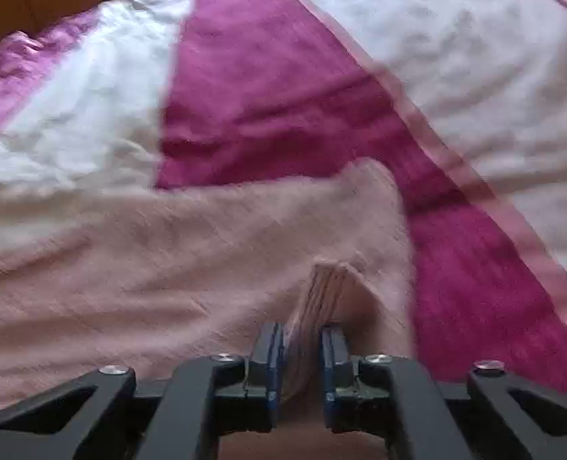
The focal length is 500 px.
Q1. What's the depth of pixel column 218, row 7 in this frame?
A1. Close to 796 mm.

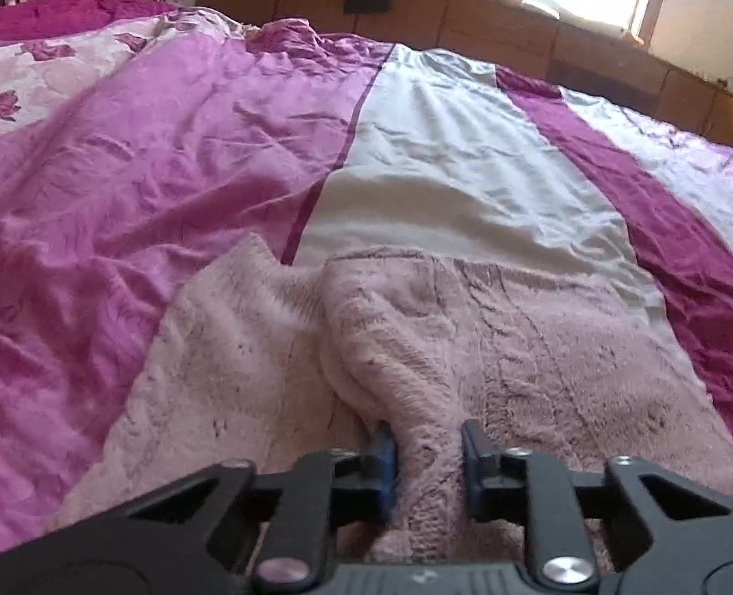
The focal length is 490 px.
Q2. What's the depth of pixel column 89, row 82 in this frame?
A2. Close to 587 mm.

